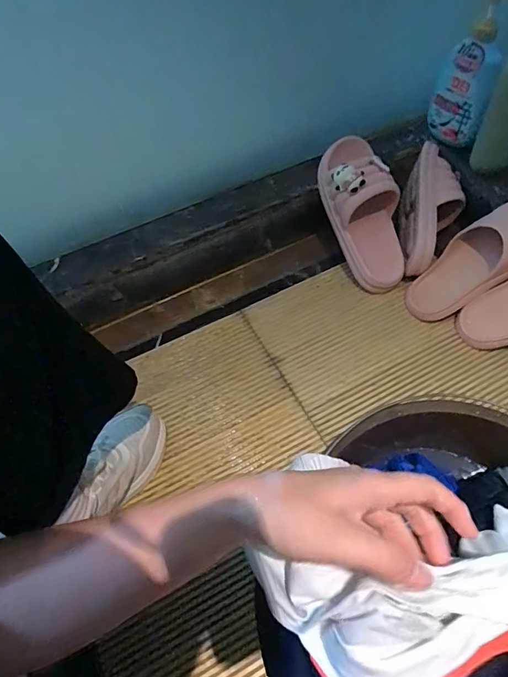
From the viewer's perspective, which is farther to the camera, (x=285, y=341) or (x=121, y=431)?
(x=285, y=341)

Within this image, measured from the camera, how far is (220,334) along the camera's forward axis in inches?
27.06

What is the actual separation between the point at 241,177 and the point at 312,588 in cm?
59.5

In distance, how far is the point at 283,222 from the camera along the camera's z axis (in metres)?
0.74

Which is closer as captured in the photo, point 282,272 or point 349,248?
point 349,248

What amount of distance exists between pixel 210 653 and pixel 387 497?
0.36 metres

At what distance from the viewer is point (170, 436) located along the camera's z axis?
1.990 ft

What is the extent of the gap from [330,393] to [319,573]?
0.35 metres

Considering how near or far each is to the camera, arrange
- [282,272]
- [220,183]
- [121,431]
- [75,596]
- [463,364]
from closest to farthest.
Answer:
[75,596] → [121,431] → [463,364] → [220,183] → [282,272]

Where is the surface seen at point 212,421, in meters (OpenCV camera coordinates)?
(-0.058, 0.117, 0.614)

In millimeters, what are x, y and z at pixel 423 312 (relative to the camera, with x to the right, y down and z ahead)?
(266, -41, 670)

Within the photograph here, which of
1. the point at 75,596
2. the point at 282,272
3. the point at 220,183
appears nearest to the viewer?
the point at 75,596

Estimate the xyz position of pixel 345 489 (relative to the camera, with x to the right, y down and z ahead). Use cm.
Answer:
(5.2, 8.5, 23.9)

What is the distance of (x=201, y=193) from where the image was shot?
69.9 centimetres

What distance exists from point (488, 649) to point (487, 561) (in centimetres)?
4.8

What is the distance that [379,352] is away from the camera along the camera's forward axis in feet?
2.15

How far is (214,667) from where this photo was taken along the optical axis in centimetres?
45.7

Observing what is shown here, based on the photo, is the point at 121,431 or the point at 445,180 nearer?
the point at 121,431

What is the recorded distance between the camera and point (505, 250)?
0.61 meters

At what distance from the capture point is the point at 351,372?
0.64 m

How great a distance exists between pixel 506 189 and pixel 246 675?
2.524ft

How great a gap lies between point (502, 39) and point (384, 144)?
0.21 meters

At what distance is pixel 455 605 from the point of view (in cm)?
24.1
